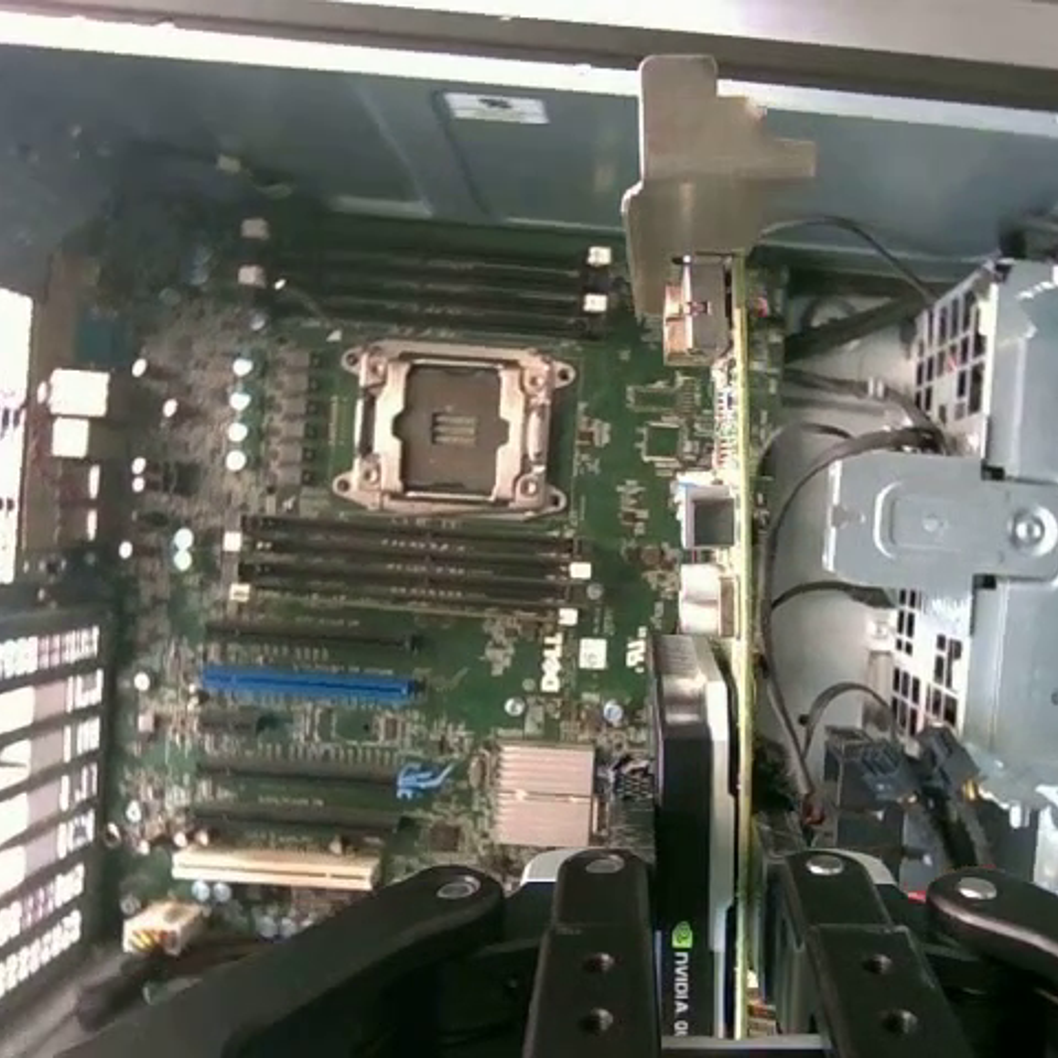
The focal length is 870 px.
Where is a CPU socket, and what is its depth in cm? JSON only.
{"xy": [452, 417], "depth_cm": 38.2}
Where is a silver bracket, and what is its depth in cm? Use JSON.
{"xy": [918, 523], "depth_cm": 31.0}
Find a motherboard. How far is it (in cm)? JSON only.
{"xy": [413, 483], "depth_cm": 38.1}
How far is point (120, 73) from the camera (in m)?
0.266
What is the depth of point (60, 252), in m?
0.348
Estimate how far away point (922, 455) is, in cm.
31.0
